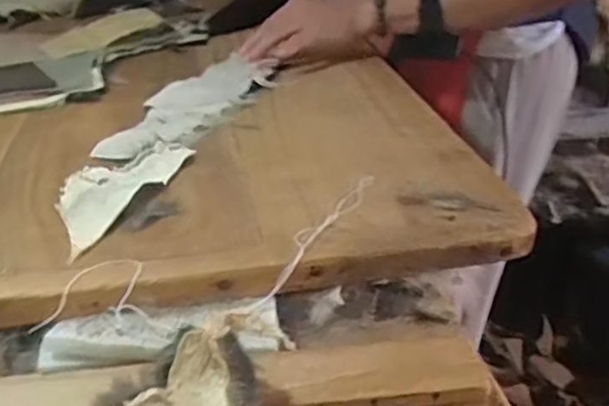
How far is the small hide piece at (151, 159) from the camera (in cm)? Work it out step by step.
Opposite edges: (69, 243), (272, 64)
Physical span: about 25.8 cm
Span in pixels = sqrt((272 - 69)^2 + (243 - 64)^2) = 271 px
Focal length: about 660 px
Distance = focal length * physical span / span in pixels = 660 * 25.8 / 271 = 62.8 cm
